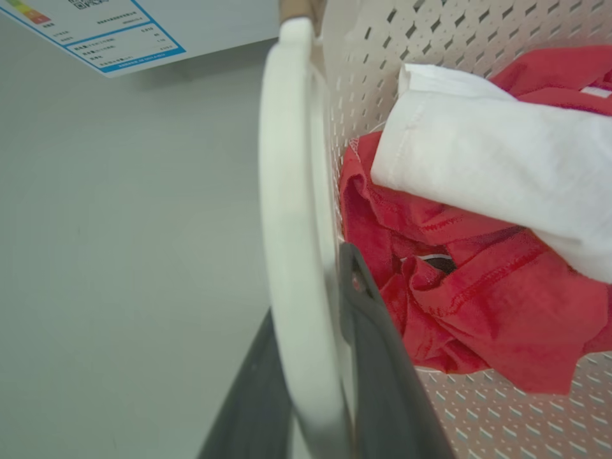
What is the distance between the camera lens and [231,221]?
0.874ft

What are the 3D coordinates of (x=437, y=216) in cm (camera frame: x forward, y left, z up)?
(13.8, -6.0, 0.6)

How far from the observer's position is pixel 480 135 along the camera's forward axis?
0.378 feet

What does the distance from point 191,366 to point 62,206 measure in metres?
0.20

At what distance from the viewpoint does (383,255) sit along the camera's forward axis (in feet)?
0.57

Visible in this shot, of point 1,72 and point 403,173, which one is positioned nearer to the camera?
point 403,173

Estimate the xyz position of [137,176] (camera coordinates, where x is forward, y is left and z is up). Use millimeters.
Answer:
(293, 153, 48)

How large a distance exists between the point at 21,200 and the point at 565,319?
17.31 inches

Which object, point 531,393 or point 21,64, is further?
point 21,64

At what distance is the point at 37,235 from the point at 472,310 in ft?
1.24

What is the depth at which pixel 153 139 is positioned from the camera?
29.2cm

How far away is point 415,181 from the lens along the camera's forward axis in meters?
0.13

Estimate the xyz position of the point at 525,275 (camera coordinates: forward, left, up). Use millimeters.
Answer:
(130, -98, -20)

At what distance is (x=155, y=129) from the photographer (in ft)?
0.96

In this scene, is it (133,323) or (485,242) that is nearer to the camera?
(485,242)

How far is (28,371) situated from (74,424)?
6.9cm

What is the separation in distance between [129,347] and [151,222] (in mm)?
113

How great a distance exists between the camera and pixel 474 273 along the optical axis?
0.14 meters

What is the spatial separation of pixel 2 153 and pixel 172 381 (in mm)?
288

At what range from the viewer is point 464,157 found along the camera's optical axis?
0.12m

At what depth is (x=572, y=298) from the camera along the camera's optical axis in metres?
0.12
